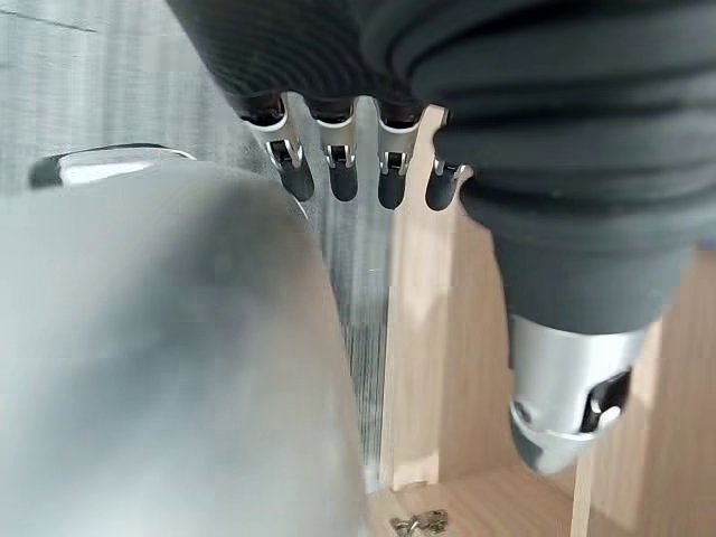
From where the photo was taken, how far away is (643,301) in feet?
0.207

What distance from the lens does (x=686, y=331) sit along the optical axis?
369 millimetres

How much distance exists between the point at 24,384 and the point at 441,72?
14.1 centimetres

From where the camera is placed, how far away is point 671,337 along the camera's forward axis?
14.31 inches

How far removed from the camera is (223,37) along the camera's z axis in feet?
0.229

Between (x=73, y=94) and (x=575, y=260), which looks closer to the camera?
(x=575, y=260)

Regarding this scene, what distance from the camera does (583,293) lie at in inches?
2.54

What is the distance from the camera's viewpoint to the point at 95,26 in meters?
0.532

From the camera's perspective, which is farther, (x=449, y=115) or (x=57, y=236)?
(x=57, y=236)

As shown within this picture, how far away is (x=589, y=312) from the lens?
6.6 cm

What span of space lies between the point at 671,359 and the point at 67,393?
486 mm

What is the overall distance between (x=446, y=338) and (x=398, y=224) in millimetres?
253

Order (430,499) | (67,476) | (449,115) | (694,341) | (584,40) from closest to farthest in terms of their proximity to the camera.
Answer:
(584,40) < (449,115) < (67,476) < (694,341) < (430,499)

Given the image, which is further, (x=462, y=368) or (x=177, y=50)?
(x=462, y=368)

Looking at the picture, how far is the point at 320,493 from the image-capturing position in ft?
0.427

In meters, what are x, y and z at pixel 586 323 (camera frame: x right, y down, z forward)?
(0.042, 0.007, 0.067)

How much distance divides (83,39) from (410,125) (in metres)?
0.677

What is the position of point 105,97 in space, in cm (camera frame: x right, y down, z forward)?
(-40.1, -29.4, 54.4)

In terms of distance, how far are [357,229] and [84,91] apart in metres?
0.478

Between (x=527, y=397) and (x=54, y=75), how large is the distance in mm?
751

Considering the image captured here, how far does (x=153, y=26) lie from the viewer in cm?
55.5

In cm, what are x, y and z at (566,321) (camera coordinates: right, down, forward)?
(3.9, 0.7, 6.9)

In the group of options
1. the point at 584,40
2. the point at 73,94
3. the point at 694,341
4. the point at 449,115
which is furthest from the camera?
the point at 73,94
